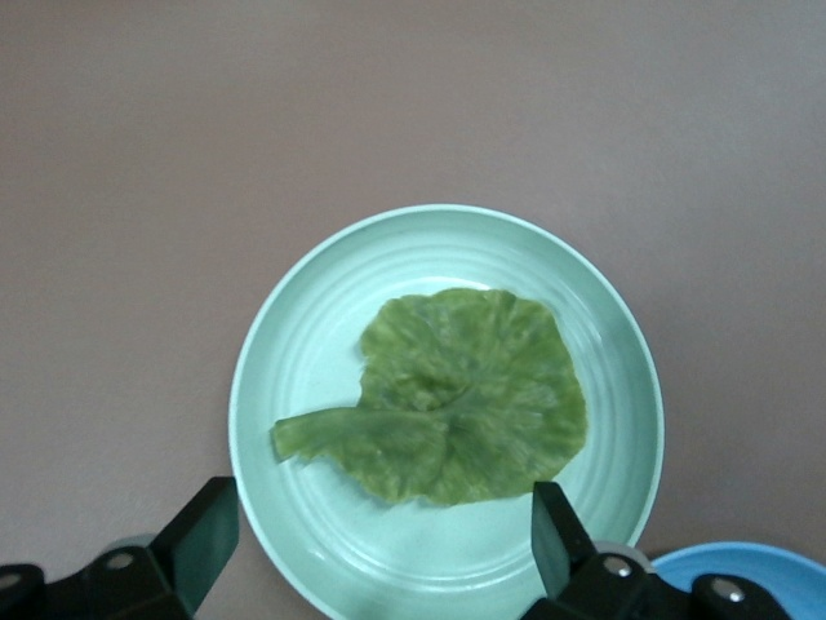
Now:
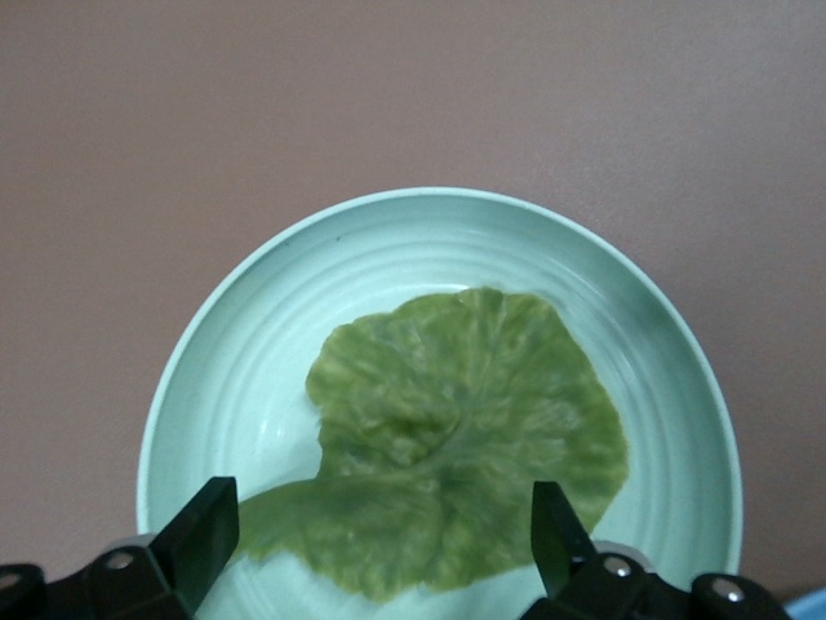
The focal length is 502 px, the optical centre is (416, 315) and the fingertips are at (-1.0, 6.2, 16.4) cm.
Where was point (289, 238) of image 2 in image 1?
[366, 226]
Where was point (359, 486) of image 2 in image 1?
[391, 417]
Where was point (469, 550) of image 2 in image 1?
[459, 480]
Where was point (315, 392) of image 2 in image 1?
[366, 345]
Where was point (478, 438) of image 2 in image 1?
[480, 401]
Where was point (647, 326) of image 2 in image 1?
[619, 342]
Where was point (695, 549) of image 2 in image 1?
[621, 504]
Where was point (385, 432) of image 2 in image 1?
[412, 384]
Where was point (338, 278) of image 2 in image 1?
[393, 262]
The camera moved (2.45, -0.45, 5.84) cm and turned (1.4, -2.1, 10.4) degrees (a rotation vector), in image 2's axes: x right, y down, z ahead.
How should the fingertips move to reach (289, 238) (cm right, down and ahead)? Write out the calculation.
Same point in image 1: (366, 226)
Lens distortion: small
Corrected for the turn = (366, 226) rotated by (-1.4, 2.1, -10.4) degrees = (371, 248)
Parallax in x = 371 − 289 = 82 px
Pixels from centre = 371 − 416 = -45 px
Depth = (focal length × move right − pixels from centre × move ahead) ÷ parallax = (502 × 2.45 − (-45) × 5.84) ÷ 82 = (1229.9 − (-262.8)) ÷ 82 = 1492.7 ÷ 82 = 18.2 cm
Right of the camera = (x − centre x) × depth ÷ focal length = (289 − 416) × 18.2 ÷ 502 = -4.6 cm
Down from the camera = (y − centre y) × depth ÷ focal length = (238 − 315) × 18.2 ÷ 502 = -2.8 cm
Offset = (right, down, depth) − fingertips = (-4.6, -2.8, 18.2) − (-1.0, 6.2, 16.4) = (-3.6, -9.0, 1.8) cm
Is that point where the fingertips would close? no
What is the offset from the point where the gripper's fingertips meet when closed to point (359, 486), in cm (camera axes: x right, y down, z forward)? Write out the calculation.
Same point in image 1: (391, 417)
Lens distortion: small
Corrected for the turn = (391, 417) rotated by (-1.4, 2.1, -10.4) degrees = (429, 431)
Parallax in x = 429 − 359 = 70 px
Pixels from centre = 429 − 416 = 13 px
Depth = (focal length × move right − pixels from centre × move ahead) ÷ parallax = (502 × 2.45 − 13 × 5.84) ÷ 70 = (1229.9 − 75.92) ÷ 70 = 1153.98 ÷ 70 = 16.5 cm
Right of the camera = (x − centre x) × depth ÷ focal length = (359 − 416) × 16.5 ÷ 502 = -1.9 cm
Down from the camera = (y − centre y) × depth ÷ focal length = (486 − 315) × 16.5 ÷ 502 = 5.6 cm
Offset = (right, down, depth) − fingertips = (-1.9, 5.6, 16.5) − (-1.0, 6.2, 16.4) = (-0.9, -0.6, 0.1) cm
Is that point where the fingertips would close? yes
